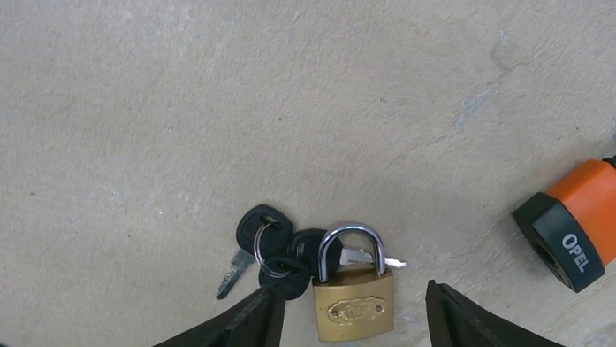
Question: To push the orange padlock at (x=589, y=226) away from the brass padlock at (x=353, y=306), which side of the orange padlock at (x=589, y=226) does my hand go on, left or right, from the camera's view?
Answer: left

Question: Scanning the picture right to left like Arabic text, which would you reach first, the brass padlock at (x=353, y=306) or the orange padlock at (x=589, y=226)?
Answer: the orange padlock

